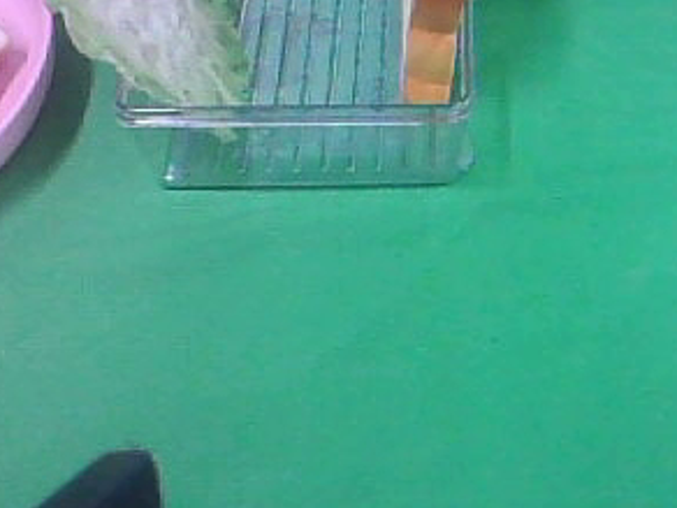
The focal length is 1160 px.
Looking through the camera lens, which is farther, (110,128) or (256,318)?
(110,128)

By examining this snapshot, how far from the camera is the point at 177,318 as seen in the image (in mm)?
428

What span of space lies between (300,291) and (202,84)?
0.092m

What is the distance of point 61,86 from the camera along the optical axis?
0.506 m

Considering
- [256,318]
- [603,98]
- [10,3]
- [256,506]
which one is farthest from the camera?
[10,3]

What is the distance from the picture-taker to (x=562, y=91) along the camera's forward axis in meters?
0.481

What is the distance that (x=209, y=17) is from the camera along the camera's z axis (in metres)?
0.485

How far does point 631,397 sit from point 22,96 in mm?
258

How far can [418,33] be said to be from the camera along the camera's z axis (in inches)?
17.58

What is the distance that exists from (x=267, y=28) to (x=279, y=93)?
0.138 feet

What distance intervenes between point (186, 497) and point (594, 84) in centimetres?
23.8

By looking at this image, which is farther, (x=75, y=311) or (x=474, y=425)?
(x=75, y=311)

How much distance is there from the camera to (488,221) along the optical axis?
1.450 feet

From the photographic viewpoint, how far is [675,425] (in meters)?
0.381

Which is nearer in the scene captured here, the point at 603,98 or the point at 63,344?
the point at 63,344

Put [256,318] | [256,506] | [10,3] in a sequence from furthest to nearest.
[10,3]
[256,318]
[256,506]

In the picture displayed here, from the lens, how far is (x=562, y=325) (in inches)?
16.13

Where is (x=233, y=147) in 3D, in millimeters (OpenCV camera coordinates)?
(-40, -41, 449)

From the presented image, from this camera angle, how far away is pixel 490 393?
39.6 centimetres

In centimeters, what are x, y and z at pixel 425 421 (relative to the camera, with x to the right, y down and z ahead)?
(2.9, 5.6, 39.2)

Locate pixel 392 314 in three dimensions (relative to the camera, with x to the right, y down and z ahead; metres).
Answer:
(0.020, 0.022, 0.420)

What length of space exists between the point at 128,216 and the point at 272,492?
13.3cm

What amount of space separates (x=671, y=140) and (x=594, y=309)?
9.2 centimetres
